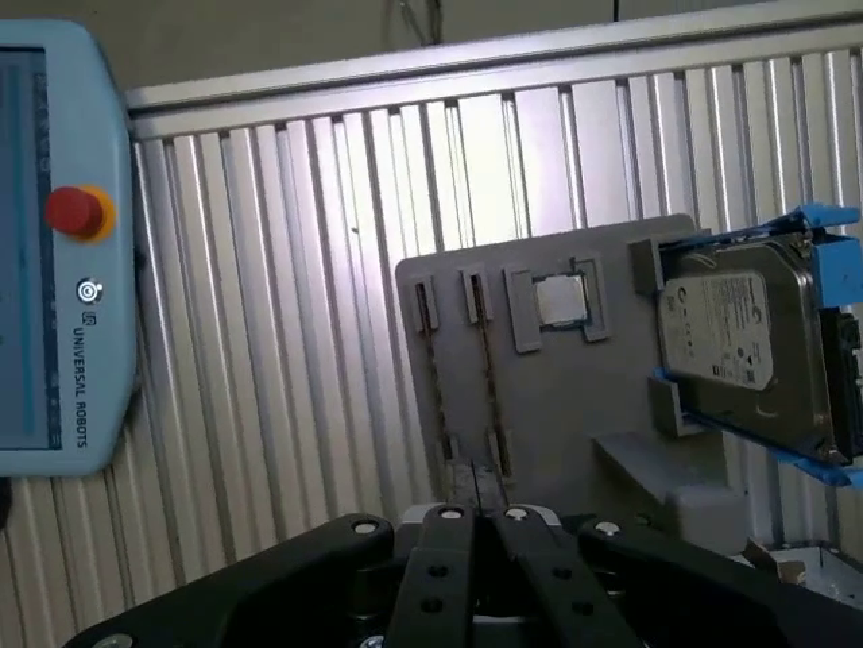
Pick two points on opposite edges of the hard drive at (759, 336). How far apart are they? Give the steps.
Physical span: about 10.4 cm
Edge pixels: (759, 228), (759, 439)
Apparent span = 439 - 228 = 211 px
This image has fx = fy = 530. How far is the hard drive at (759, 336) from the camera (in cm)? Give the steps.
Distance = focal length * physical span / apparent span = 530 * 10.4 / 211 = 26.1 cm
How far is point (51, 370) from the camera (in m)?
0.349
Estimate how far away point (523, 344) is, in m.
0.357
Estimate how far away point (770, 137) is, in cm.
36.5
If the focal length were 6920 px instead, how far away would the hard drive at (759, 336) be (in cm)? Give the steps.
Distance = focal length * physical span / apparent span = 6920 * 10.4 / 211 = 341.1 cm
